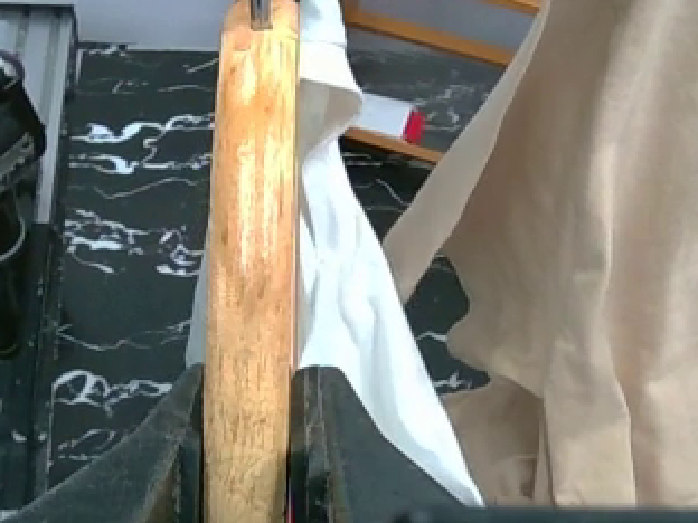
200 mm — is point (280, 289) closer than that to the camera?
yes
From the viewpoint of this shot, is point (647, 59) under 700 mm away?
yes
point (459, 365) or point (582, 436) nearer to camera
point (582, 436)
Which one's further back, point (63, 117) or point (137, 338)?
point (63, 117)
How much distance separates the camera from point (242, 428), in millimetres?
106
